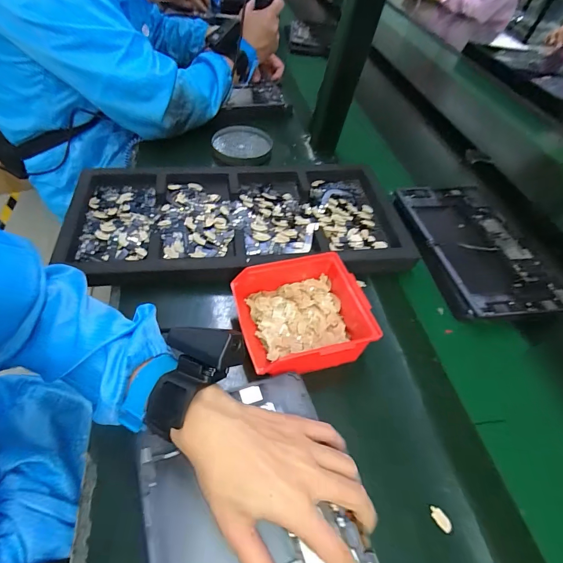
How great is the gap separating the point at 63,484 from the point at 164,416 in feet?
0.753

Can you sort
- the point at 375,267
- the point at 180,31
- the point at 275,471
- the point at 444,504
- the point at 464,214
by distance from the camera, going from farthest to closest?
the point at 180,31 > the point at 464,214 > the point at 375,267 > the point at 444,504 > the point at 275,471

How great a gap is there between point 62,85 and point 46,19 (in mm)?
103

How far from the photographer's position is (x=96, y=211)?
1.505ft

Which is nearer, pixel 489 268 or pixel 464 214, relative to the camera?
pixel 489 268

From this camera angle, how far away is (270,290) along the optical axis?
423 millimetres

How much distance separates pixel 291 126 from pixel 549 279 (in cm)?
51.0

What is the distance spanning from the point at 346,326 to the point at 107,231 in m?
0.346

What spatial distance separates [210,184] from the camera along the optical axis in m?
0.538

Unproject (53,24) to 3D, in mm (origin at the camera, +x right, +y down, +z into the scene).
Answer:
(-329, -371, 432)

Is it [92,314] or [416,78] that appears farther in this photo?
[416,78]

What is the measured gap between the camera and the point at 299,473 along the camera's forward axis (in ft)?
0.862

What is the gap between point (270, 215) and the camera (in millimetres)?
509

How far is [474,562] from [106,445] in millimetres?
333

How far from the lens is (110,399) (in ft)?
0.840

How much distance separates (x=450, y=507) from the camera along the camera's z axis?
333mm

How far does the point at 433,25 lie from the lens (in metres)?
1.607

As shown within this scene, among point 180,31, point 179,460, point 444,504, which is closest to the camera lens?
point 179,460

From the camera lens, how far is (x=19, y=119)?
1.878ft

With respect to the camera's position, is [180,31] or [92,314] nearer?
[92,314]

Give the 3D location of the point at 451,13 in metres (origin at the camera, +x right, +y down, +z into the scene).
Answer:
(0.732, -1.176, 1.524)

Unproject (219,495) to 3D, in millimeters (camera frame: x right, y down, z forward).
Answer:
(-48, 157, 248)

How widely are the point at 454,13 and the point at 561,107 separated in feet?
2.672
